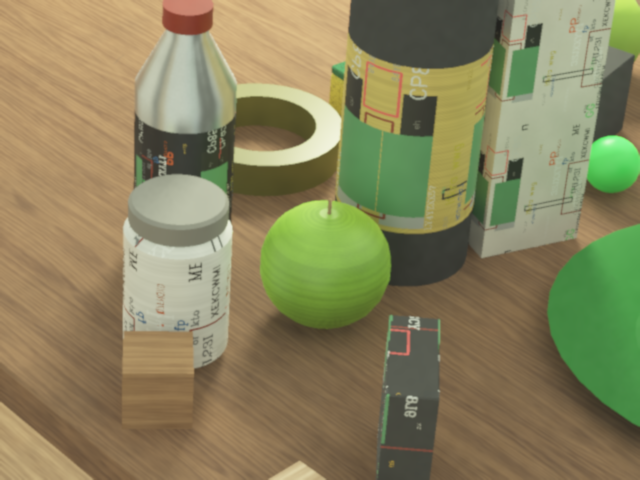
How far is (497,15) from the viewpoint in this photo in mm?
1137

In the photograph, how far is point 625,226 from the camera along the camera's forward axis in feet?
4.132

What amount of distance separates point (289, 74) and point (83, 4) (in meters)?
0.190

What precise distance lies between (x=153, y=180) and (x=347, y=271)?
0.125m

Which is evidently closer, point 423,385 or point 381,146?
point 423,385

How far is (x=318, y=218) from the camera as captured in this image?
3.645 ft

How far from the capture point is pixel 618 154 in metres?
1.270

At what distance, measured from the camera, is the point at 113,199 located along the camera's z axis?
124.8 cm

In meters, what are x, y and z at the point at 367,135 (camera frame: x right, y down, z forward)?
(0.029, -0.063, 1.136)

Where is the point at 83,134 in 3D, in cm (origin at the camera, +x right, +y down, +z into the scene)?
(-16.5, -7.4, 131.6)

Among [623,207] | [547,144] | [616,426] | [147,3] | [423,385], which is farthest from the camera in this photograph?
[147,3]

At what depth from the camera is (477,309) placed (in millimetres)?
1169

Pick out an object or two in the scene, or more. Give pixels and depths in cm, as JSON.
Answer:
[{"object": "box", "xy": [409, 399], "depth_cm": 96.2}]

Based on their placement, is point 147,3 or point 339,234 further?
point 147,3

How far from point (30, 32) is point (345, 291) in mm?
452

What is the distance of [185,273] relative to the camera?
1052 millimetres

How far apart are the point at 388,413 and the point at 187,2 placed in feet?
0.957

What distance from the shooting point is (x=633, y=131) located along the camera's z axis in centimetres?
136.7
